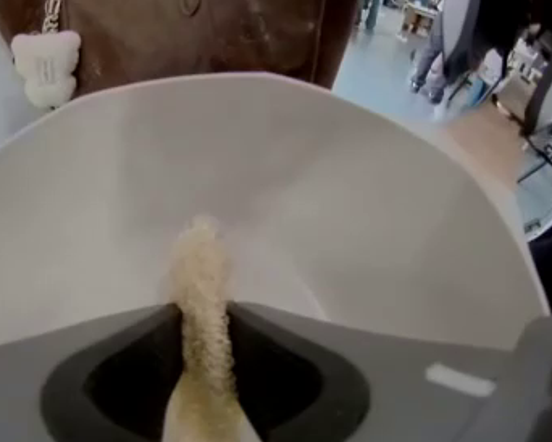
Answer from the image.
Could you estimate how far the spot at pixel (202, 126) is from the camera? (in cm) Roughly 13.4 cm.
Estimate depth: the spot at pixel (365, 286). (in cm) It's roughly 15.7 cm from the lens.
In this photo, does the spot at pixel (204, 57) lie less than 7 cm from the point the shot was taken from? nope
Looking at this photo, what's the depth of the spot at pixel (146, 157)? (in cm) The spot at pixel (146, 157) sits about 13.1 cm away.
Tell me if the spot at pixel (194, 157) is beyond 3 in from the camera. yep
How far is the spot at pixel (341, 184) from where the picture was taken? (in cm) About 14.8 cm from the camera.
